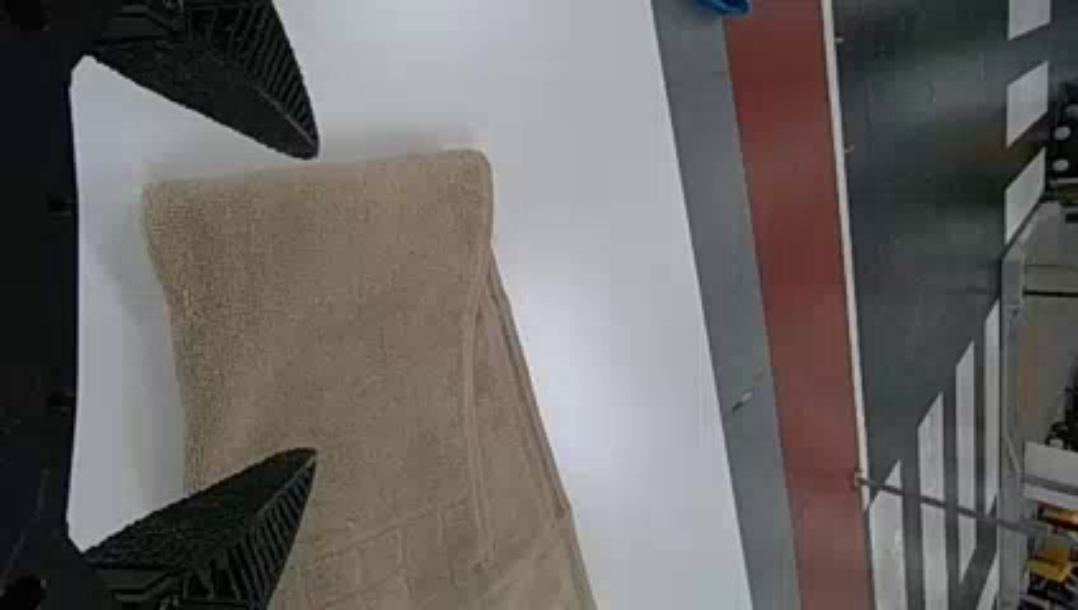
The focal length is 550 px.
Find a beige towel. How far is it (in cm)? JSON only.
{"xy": [349, 357], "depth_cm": 30.2}
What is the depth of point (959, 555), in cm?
468.8
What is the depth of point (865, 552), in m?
3.23
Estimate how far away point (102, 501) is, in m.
0.25
